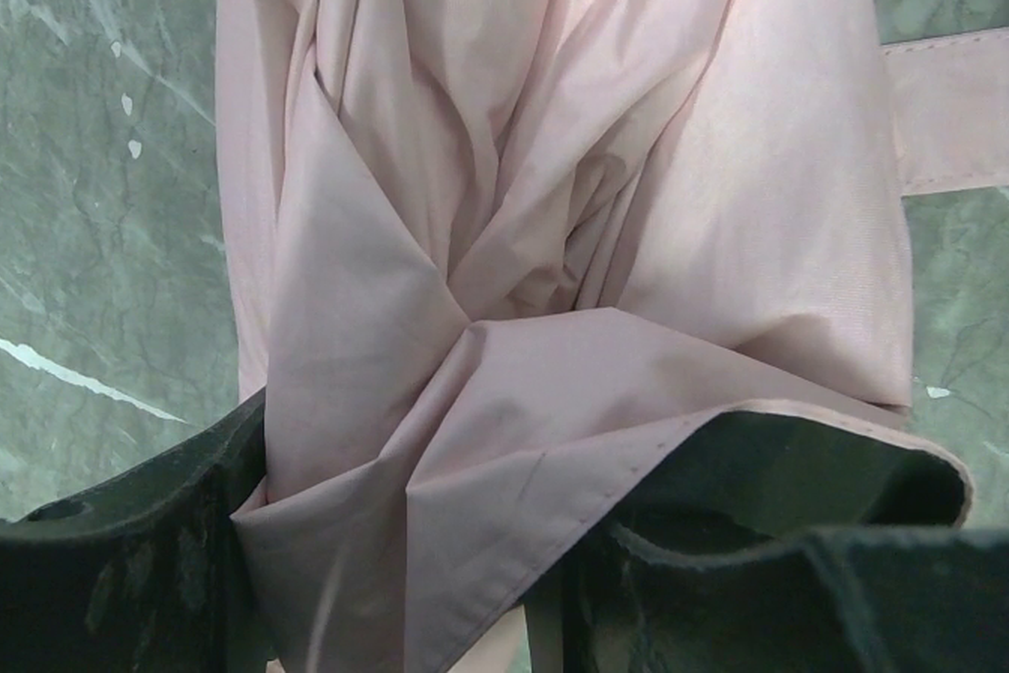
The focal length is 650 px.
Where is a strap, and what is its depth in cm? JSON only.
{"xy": [981, 83], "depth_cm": 12.6}
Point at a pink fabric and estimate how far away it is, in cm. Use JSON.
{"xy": [560, 184], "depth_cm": 10.2}
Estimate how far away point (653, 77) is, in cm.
9.8
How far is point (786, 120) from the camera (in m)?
0.093
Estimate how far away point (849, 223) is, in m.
0.092
